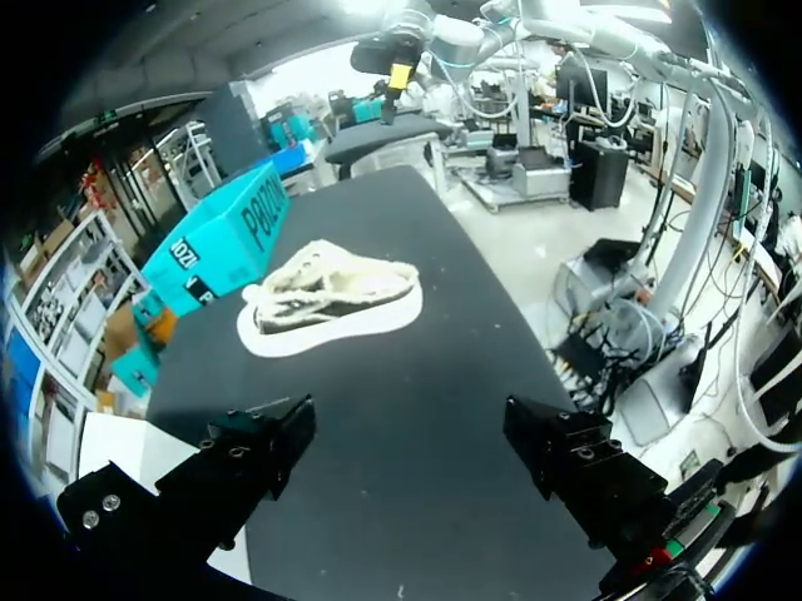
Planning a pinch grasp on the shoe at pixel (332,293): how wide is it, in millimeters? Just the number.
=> 125
